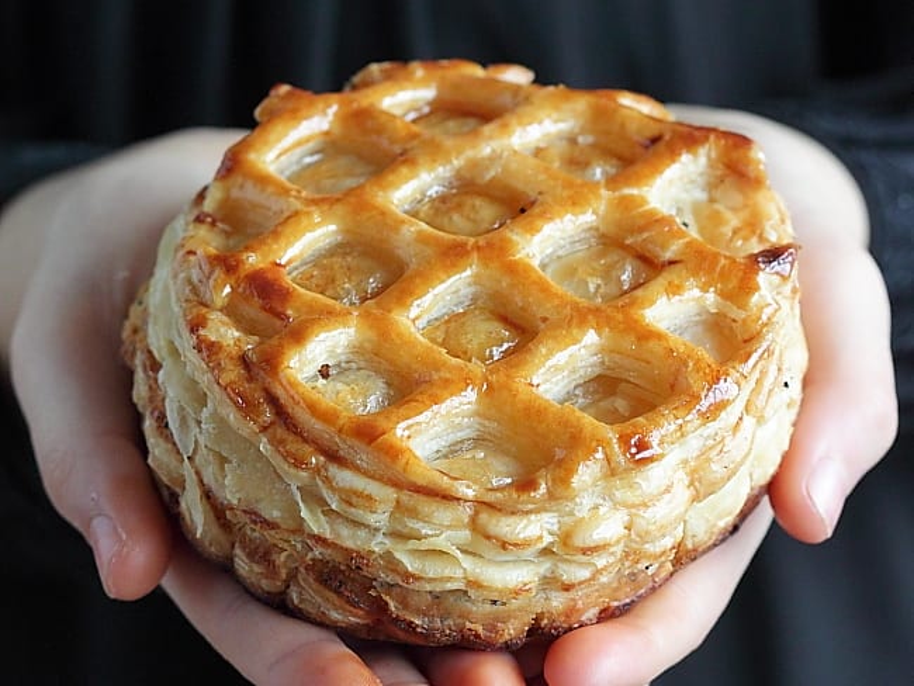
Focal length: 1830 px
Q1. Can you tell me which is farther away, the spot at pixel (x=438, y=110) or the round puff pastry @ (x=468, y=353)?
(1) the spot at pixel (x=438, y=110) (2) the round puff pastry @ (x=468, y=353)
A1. 1

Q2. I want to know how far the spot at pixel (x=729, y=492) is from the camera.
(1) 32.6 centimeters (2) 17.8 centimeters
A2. 1

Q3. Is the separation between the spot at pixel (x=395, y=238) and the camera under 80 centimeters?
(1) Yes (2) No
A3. 1

